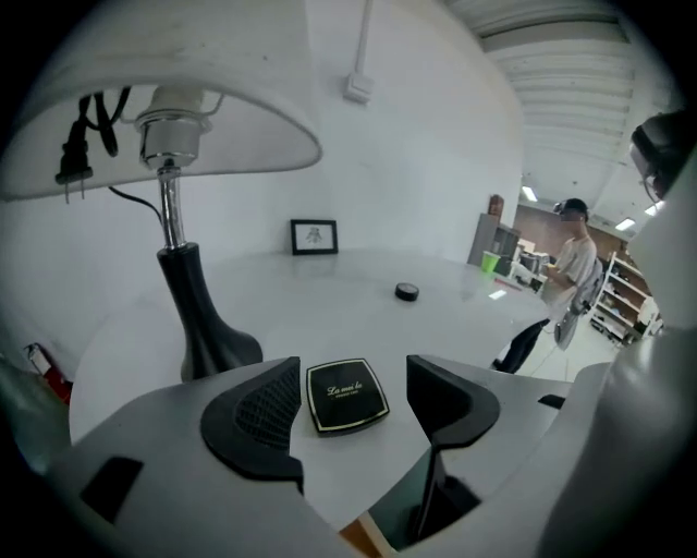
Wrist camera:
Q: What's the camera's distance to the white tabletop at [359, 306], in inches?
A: Roughly 11.4 inches.
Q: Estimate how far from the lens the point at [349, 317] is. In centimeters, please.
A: Roughly 25.9 centimeters.
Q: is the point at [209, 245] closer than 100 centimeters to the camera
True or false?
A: True.
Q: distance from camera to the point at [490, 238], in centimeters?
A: Roughly 90.6 centimeters.
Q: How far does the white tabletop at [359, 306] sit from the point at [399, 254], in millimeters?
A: Roughly 414 millimeters.
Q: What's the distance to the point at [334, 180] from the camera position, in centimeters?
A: Roughly 49.7 centimeters.
